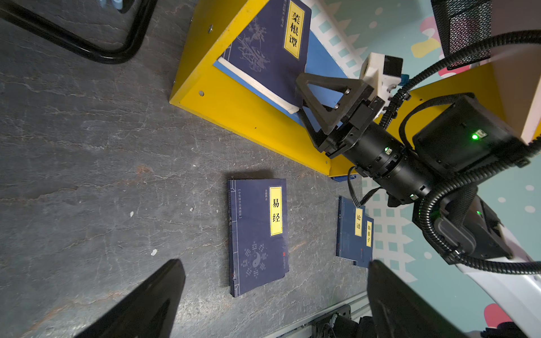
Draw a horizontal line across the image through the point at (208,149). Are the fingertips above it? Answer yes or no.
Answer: No.
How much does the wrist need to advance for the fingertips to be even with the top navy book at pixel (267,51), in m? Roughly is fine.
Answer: ~0.23 m.
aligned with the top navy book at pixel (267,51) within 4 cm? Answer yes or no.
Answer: No.
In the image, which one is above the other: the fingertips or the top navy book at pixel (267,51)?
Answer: The top navy book at pixel (267,51).
